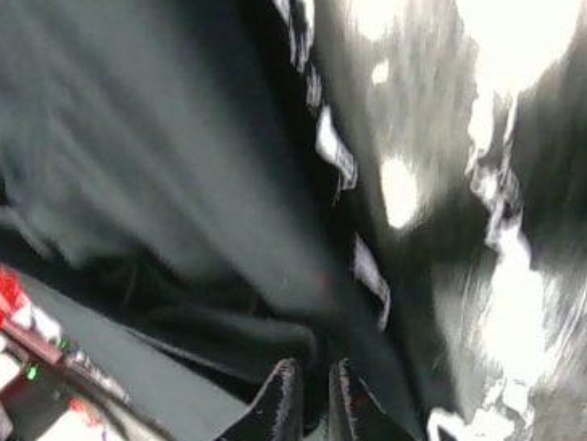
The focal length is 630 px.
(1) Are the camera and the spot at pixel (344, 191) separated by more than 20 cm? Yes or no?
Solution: No.
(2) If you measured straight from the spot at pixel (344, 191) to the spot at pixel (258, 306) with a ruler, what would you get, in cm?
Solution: 4.9 cm.
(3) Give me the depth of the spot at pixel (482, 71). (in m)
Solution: 0.094 m.
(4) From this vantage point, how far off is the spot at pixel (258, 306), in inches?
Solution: 6.6 in.
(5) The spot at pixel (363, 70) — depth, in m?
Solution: 0.109 m.
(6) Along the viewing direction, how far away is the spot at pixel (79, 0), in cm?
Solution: 13.5 cm.
